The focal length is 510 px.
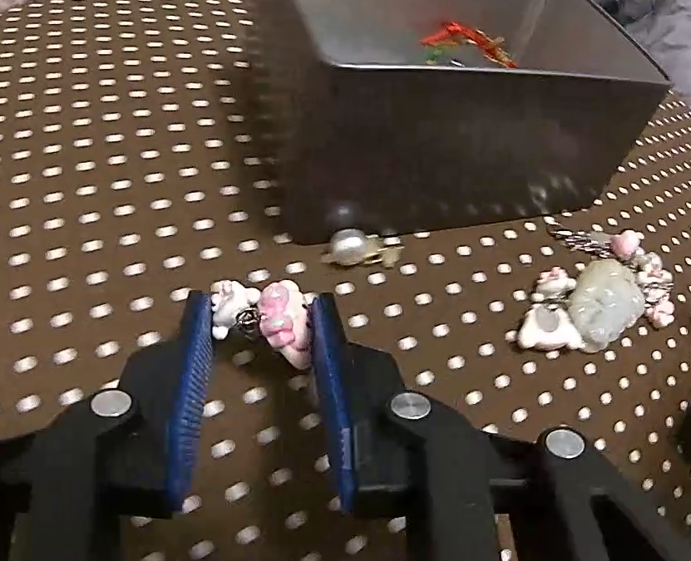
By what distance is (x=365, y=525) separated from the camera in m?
0.120

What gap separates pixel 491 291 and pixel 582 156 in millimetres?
60

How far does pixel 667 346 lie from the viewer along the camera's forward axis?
6.85 inches

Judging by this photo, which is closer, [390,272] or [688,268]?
[390,272]

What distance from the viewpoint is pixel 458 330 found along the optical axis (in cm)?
15.9

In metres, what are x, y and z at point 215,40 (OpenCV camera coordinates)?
(-0.059, -0.111, 0.215)

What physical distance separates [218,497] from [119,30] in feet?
0.684

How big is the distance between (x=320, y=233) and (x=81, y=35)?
0.510 ft

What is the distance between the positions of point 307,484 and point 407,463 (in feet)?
0.176

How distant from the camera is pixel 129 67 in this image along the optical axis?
192 mm

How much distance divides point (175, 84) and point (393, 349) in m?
0.137

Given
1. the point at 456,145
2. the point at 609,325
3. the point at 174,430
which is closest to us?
the point at 174,430

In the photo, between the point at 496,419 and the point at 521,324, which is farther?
the point at 521,324

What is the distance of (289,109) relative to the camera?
0.138 meters

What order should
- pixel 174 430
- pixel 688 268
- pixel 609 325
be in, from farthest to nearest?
pixel 688 268 → pixel 609 325 → pixel 174 430

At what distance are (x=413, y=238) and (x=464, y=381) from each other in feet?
0.175

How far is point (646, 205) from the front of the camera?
0.728ft

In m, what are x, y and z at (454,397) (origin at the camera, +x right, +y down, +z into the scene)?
(0.032, 0.035, 0.145)

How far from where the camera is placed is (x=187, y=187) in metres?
0.164

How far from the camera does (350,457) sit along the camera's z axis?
0.079m

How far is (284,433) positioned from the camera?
0.421 ft

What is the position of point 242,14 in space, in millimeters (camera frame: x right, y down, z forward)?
(-50, -135, 232)

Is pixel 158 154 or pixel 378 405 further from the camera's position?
pixel 158 154
